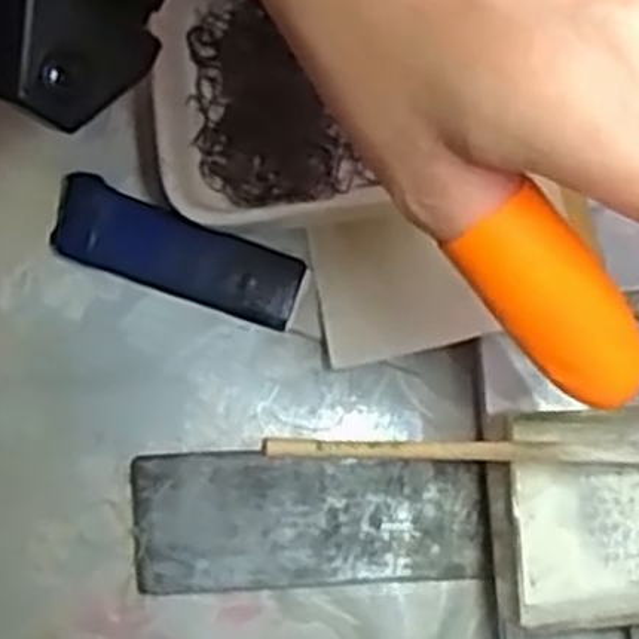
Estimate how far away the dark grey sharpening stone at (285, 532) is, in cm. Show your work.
Opposite edges: (134, 525), (480, 507)
Actual size ≈ 9.8 cm
Size in pixels = √((480 − 134)² + (525 − 507)²) = 346 px
Focal length ≈ 1090 px
Depth = focal length × actual size ÷ size in pixels = 1090 × 9.8 ÷ 346 = 30.9 cm
